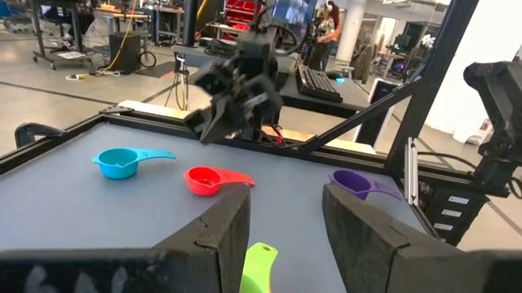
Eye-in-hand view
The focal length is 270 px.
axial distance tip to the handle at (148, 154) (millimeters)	357
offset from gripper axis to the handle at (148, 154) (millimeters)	left by 225 and down by 120
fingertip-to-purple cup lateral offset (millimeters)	right by 172
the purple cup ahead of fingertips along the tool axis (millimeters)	364
